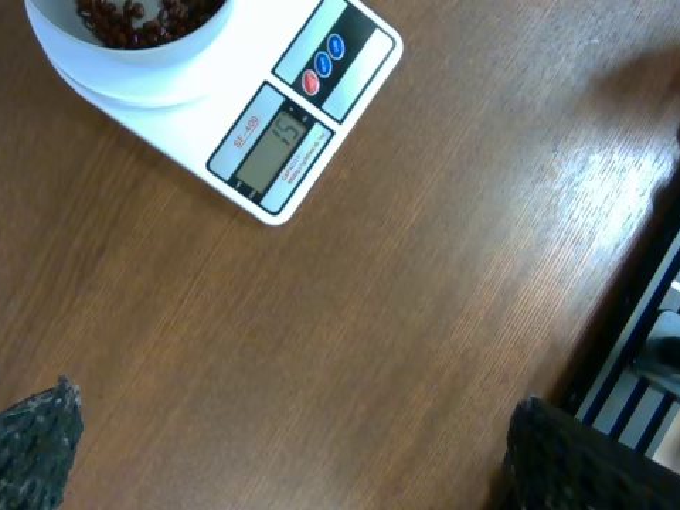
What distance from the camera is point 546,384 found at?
330 millimetres

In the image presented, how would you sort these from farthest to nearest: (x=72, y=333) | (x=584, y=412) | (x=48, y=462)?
(x=584, y=412) → (x=72, y=333) → (x=48, y=462)

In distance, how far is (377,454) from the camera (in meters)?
0.314

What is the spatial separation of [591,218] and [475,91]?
0.121 metres

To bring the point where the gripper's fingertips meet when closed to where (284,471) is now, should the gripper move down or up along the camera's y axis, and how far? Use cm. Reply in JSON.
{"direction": "down", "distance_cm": 11.1}

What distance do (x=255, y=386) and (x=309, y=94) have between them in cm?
19.5

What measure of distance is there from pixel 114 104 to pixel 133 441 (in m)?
0.217

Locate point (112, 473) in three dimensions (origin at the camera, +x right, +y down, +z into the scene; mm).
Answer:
(-151, 145, 291)

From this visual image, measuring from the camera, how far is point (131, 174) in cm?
29.7

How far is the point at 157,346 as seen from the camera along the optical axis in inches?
11.67

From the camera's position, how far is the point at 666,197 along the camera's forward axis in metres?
0.345

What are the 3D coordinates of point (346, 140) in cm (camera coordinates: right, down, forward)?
(0.3, -7.8, 31.5)

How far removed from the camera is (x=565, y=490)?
0.276 ft

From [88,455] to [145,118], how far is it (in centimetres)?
22.2

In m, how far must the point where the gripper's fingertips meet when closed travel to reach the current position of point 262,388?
0.221

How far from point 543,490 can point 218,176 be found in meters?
0.245

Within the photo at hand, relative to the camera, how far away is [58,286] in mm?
289

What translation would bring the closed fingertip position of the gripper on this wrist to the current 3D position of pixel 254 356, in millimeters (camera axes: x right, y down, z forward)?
(-49, 34, 210)

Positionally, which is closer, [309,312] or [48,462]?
[48,462]

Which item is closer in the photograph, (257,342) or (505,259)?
(257,342)

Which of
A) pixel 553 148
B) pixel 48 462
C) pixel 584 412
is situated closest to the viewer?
pixel 48 462

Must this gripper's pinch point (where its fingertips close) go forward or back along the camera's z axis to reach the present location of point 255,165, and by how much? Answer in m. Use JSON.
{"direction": "forward", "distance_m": 0.194}

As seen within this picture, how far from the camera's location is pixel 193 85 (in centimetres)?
26.9

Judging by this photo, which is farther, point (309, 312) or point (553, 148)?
point (553, 148)

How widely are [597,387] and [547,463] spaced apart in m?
0.265

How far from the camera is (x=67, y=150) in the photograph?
29.2cm

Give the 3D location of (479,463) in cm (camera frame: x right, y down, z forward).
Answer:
(9.5, 14.4, 32.3)
